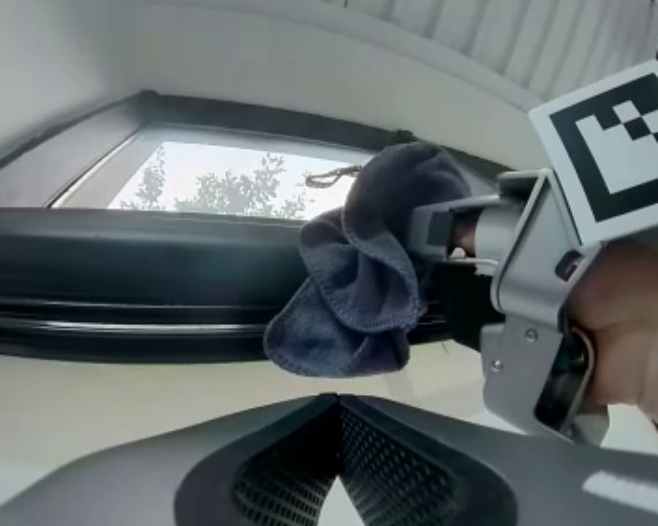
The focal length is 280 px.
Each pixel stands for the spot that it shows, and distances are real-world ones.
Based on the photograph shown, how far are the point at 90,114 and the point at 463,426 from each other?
2.385 ft

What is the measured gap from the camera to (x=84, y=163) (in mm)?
416

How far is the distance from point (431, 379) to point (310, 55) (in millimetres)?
1002

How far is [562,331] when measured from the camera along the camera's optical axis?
92 mm

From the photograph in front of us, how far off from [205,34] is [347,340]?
1.016 metres

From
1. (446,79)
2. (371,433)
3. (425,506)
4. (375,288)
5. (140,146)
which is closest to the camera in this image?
(425,506)

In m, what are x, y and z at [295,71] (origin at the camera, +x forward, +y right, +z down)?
(0.841, -0.114, -0.646)

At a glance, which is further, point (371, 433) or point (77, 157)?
point (77, 157)

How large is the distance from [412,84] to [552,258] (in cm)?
113.0

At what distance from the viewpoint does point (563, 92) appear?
4.314 feet

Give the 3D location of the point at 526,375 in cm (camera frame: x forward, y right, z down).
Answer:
(10.3, 8.6, 4.9)

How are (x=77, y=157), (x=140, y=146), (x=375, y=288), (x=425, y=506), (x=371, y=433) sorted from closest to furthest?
1. (x=425, y=506)
2. (x=371, y=433)
3. (x=375, y=288)
4. (x=77, y=157)
5. (x=140, y=146)

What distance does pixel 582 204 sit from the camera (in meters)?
0.082

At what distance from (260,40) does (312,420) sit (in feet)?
3.415

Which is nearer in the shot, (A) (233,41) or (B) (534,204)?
(B) (534,204)

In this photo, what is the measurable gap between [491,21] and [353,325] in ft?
5.571

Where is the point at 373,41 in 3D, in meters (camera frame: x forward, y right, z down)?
(0.873, 0.163, -0.814)

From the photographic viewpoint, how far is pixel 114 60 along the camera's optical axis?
20.06 inches

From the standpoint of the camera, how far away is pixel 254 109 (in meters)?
0.883

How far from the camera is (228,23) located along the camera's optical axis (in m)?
0.698

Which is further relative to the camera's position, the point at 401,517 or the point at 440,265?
the point at 440,265

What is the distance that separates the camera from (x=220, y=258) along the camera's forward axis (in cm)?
17.8

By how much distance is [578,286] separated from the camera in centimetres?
8.7
